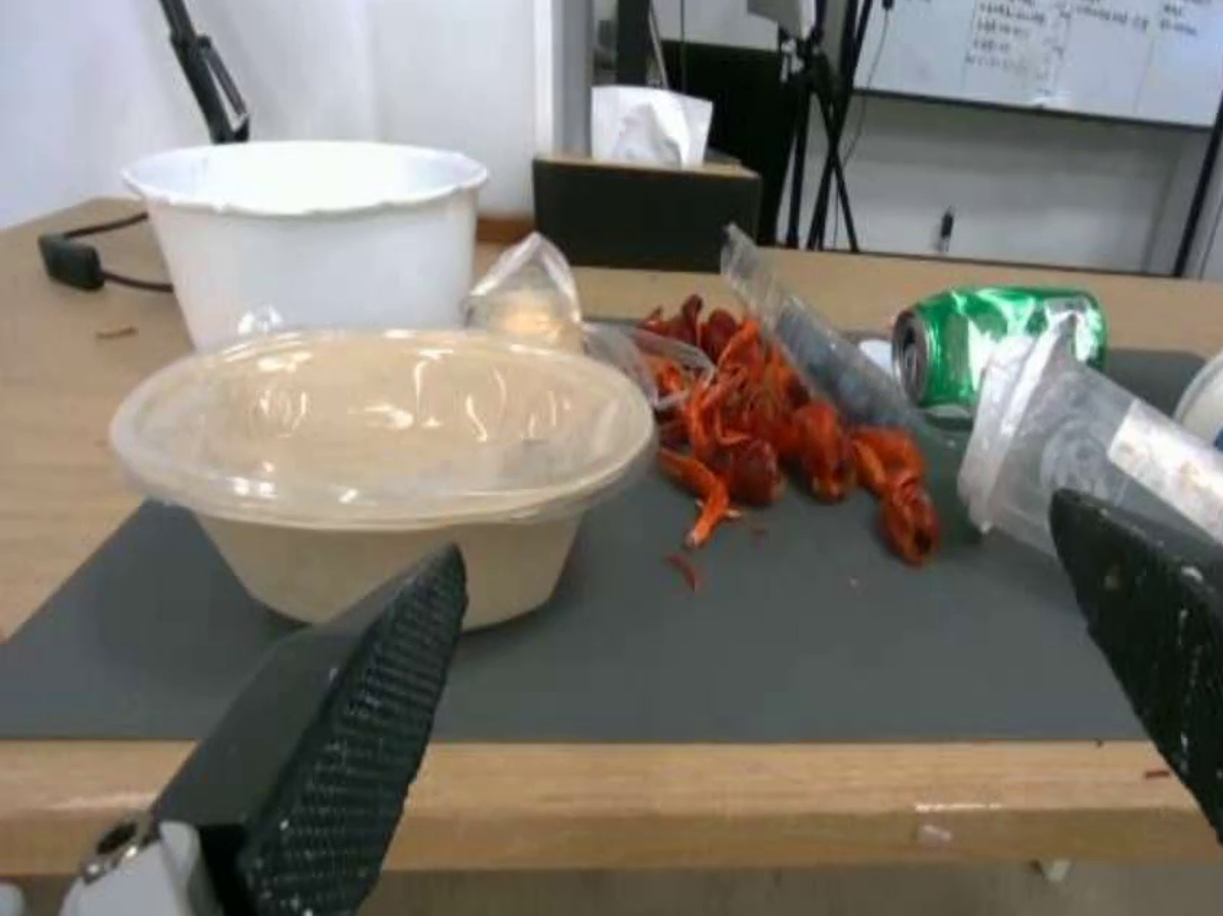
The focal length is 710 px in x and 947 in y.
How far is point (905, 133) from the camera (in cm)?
270.7
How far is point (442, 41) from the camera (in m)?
0.715
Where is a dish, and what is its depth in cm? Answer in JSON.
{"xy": [375, 443], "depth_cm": 34.0}
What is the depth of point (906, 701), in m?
0.289
